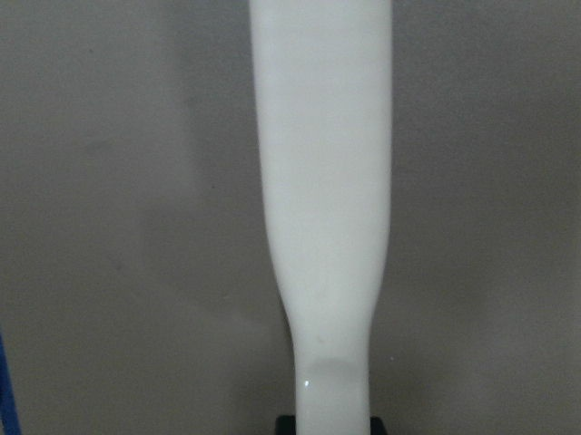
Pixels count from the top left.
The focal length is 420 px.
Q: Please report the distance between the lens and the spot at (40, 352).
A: 21.7 centimetres
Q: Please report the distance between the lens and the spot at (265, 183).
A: 13.7 centimetres
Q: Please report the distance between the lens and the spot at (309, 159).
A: 12.5 centimetres
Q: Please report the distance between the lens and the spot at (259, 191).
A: 19.2 centimetres
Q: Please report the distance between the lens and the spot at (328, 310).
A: 12.8 centimetres
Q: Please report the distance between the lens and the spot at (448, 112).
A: 18.0 centimetres
